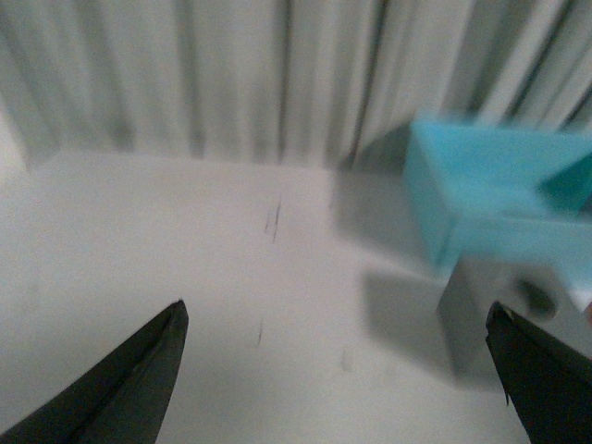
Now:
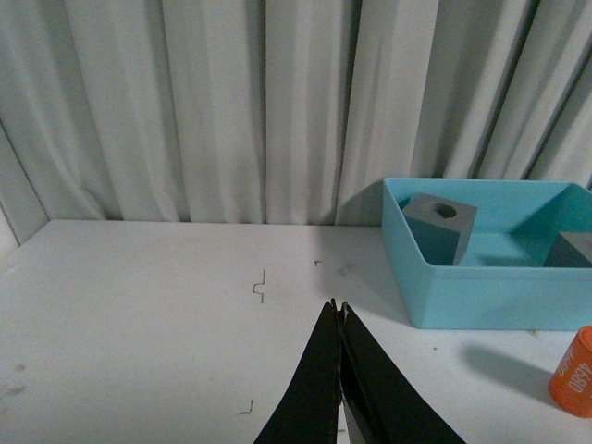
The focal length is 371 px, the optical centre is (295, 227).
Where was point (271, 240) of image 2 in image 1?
[286, 179]
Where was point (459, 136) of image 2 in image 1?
[497, 77]
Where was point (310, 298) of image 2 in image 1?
[325, 239]
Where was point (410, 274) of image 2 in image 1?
[431, 220]
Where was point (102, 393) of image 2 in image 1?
[113, 316]
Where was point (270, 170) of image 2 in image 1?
[290, 105]
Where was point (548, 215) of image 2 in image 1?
[582, 172]
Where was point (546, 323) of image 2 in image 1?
[568, 279]
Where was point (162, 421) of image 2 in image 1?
hidden
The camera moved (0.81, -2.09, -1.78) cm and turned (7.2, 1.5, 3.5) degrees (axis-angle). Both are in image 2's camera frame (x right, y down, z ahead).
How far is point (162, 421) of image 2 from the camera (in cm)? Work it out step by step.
Same point in image 1: hidden, so can't triangulate
Depth by eye ≈ 35.6 cm
